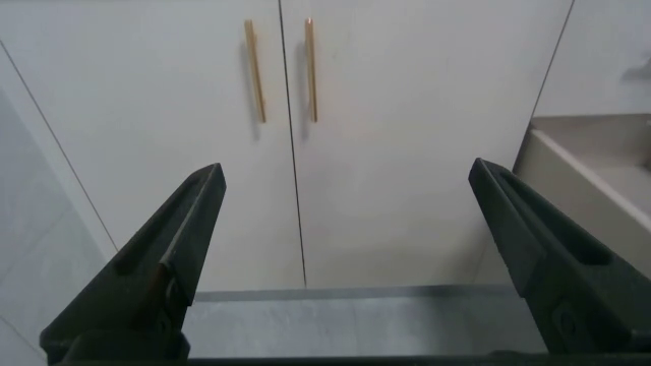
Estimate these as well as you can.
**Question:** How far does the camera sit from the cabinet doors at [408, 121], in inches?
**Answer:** The cabinet doors at [408, 121] has a depth from the camera of 21.0 in.

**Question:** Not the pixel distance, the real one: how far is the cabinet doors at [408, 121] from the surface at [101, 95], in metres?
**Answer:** The estimated distance from the surface at [101, 95] to the cabinet doors at [408, 121] is 0.481 m.

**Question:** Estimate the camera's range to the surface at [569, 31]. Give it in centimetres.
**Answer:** The range from the camera to the surface at [569, 31] is 46.0 cm.

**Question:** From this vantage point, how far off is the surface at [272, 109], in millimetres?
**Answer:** The distance from the camera to the surface at [272, 109] is 517 mm.

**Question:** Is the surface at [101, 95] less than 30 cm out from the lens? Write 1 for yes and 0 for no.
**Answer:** 0

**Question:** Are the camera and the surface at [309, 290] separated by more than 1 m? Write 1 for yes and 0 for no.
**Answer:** 0

